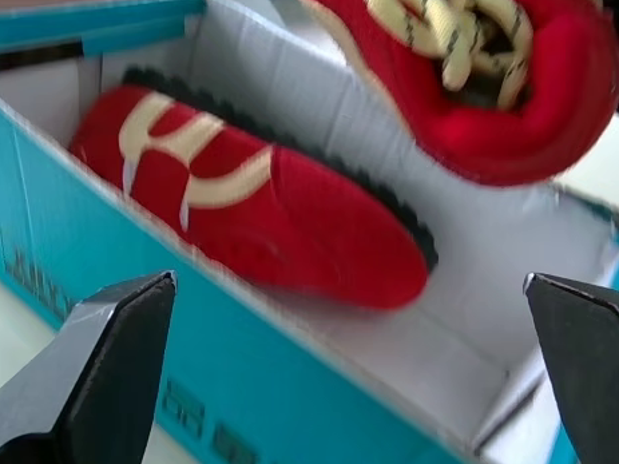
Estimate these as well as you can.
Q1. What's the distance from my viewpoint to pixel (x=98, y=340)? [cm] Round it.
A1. approximately 7 centimetres

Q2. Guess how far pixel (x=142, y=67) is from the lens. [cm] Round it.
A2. approximately 26 centimetres

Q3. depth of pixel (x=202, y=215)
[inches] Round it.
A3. approximately 9 inches

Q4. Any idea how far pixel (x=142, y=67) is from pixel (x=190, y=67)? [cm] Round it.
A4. approximately 4 centimetres

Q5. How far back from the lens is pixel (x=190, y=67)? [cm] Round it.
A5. approximately 30 centimetres

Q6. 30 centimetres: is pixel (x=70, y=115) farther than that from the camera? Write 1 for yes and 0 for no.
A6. 0

